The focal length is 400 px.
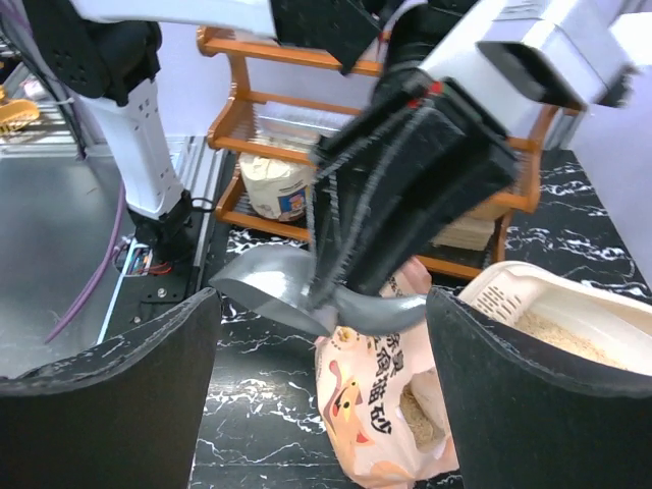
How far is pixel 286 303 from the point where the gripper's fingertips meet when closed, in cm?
8.7

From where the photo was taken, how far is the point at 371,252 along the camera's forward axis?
22.5 cm

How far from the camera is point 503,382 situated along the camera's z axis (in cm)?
8.5

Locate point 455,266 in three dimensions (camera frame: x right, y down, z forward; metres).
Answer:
(0.203, 0.028, 0.645)

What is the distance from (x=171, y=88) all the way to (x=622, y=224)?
0.885 m

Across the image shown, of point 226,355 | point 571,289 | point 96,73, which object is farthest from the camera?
point 226,355

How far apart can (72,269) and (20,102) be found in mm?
542

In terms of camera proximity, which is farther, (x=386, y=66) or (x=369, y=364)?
(x=369, y=364)

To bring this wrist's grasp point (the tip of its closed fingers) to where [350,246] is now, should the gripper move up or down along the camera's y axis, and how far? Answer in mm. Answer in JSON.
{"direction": "up", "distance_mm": 21}

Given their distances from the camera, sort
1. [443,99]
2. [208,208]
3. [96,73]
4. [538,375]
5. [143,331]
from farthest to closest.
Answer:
1. [208,208]
2. [96,73]
3. [443,99]
4. [143,331]
5. [538,375]

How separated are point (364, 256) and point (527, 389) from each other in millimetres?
153

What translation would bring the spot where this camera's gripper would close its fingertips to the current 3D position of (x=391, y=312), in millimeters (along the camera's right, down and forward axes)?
(28, 8, 24)

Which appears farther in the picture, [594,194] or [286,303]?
[594,194]

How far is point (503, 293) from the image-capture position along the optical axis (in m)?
0.539

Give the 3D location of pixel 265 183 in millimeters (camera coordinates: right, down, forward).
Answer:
(-100, -100, 617)

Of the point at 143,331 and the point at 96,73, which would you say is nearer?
the point at 143,331

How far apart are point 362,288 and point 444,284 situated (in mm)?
469

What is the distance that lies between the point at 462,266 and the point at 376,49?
1.155 ft

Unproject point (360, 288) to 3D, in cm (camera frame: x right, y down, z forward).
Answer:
(1.6, 2.2, 21.8)

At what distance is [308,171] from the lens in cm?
63.6

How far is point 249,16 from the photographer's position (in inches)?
10.20

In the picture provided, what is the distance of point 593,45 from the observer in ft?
0.464

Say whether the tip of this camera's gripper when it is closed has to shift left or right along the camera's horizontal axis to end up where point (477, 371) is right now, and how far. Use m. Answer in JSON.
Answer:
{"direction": "right", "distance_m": 0.039}

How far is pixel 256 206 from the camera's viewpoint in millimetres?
682

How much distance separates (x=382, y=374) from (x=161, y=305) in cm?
39.6

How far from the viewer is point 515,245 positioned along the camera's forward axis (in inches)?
27.60

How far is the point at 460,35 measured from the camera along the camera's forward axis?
0.175 meters
